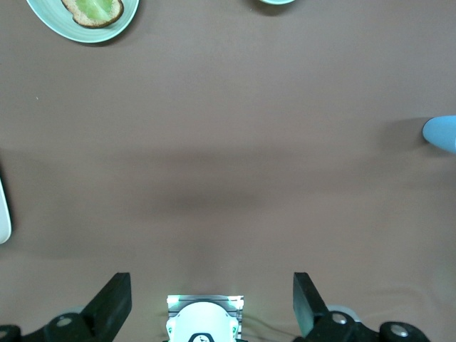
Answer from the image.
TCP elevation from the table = 443 mm
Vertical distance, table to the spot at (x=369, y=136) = 0 mm
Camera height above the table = 580 mm
